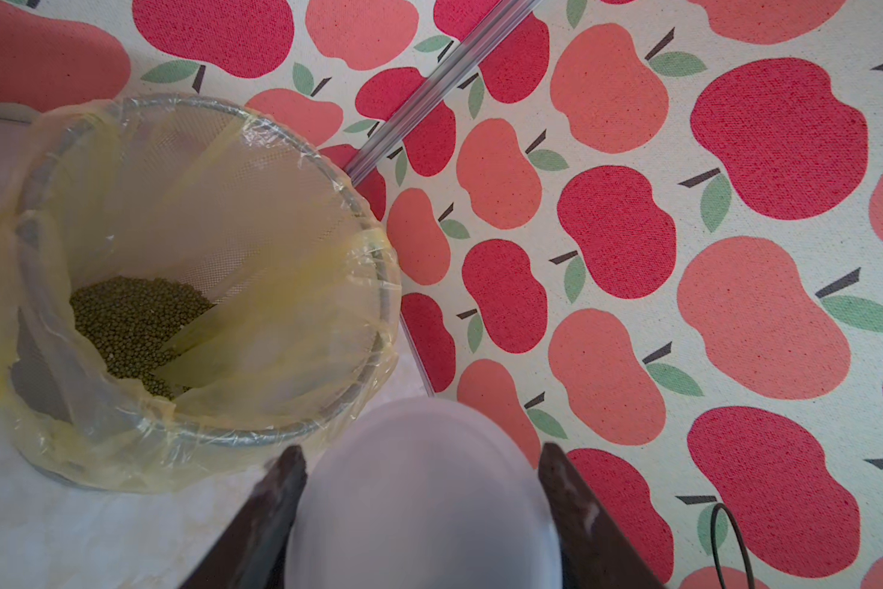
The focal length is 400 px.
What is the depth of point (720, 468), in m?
0.516
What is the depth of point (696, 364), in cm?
52.9
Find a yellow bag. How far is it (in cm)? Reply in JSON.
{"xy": [168, 186], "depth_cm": 32.9}
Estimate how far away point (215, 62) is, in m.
0.534
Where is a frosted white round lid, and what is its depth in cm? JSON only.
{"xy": [473, 537], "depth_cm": 8.0}
